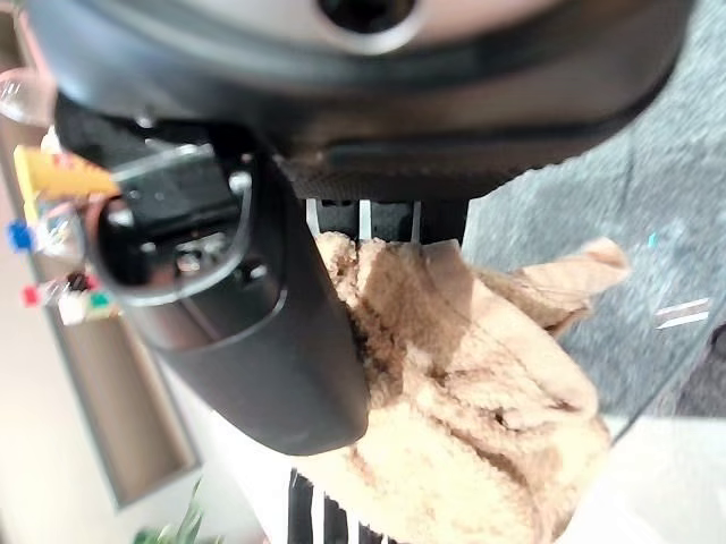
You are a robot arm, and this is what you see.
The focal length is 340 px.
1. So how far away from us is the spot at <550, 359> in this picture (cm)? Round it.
10 cm
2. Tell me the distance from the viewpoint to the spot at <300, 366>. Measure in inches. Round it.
3 in
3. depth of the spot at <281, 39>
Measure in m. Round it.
0.04 m
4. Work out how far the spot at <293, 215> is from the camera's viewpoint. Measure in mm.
66 mm
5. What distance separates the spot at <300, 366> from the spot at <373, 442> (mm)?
39 mm
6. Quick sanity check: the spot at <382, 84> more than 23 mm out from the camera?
yep
